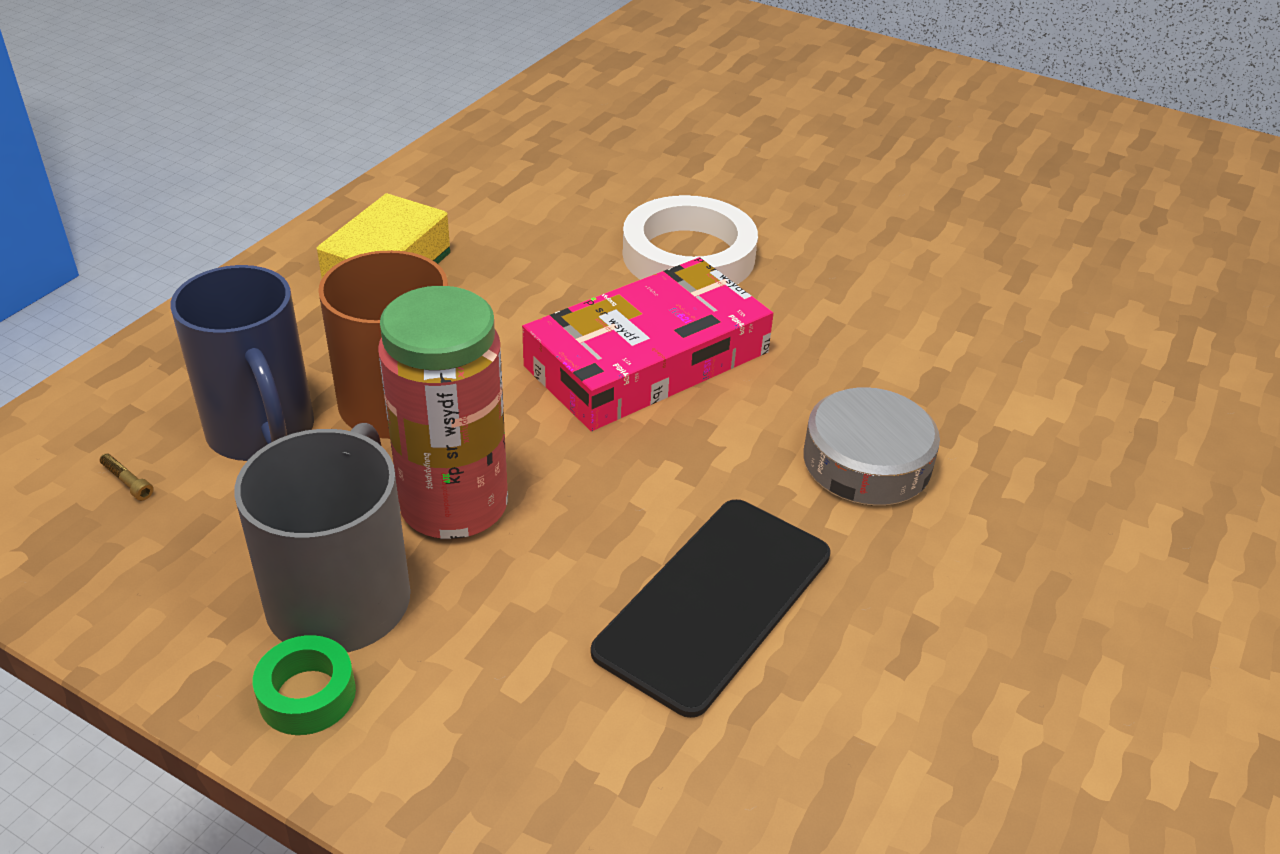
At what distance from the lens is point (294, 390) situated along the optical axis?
784 millimetres

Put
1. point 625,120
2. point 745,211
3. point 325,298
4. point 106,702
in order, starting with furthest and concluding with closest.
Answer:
point 625,120, point 745,211, point 325,298, point 106,702

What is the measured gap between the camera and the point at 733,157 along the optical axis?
112.0 centimetres

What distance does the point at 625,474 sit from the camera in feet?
2.620

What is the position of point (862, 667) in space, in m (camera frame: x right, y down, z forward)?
(0.125, 0.135, 0.687)

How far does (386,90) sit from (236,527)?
2.240 m

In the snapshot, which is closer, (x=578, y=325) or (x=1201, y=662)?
(x=1201, y=662)

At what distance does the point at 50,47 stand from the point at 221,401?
8.484 feet

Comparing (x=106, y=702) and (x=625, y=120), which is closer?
(x=106, y=702)

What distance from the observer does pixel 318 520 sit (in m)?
0.720

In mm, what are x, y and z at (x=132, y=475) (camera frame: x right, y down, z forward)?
(-319, 30, 768)

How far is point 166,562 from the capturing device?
0.727 metres

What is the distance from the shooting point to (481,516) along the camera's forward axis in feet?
2.425

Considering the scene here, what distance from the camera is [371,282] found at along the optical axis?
2.702ft

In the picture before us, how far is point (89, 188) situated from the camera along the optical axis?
7.997 feet

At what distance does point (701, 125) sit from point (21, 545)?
0.707 meters

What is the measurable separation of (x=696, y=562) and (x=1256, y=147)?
79.2cm

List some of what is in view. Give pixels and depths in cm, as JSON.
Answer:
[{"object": "can", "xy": [871, 446], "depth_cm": 77.5}]
